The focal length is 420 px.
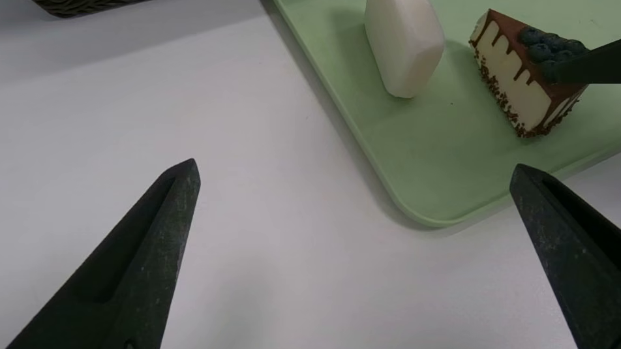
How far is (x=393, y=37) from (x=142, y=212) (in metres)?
0.24

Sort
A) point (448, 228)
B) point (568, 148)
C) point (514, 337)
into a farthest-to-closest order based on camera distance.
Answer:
point (568, 148)
point (448, 228)
point (514, 337)

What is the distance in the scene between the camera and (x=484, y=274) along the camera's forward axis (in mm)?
263

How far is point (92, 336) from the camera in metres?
0.07

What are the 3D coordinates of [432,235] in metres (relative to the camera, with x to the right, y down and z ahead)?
(0.080, 0.040, 0.273)

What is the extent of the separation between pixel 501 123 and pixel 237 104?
7.84 inches

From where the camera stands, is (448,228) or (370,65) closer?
(448,228)

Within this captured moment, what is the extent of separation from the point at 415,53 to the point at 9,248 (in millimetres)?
276

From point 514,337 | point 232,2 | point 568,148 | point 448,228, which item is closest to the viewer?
point 514,337

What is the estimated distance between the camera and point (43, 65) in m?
0.31

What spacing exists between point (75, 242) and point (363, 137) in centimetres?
19.3

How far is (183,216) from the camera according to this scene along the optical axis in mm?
113

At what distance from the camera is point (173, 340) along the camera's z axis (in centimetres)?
23.1

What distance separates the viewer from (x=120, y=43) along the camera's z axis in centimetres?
32.6

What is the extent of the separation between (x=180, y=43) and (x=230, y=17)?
4.7 centimetres

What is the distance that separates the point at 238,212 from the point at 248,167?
0.110 ft

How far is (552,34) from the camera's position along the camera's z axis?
11.61 inches

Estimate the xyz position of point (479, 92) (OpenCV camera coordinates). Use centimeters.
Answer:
(13.3, -6.5, 33.0)

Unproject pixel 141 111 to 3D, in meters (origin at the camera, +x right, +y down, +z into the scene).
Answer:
(-0.118, -0.044, 0.300)

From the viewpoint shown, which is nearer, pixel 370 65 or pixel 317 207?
pixel 317 207

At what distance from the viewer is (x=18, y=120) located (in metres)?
0.29

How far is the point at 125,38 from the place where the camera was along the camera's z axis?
329mm

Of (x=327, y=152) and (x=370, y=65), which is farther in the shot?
(x=370, y=65)
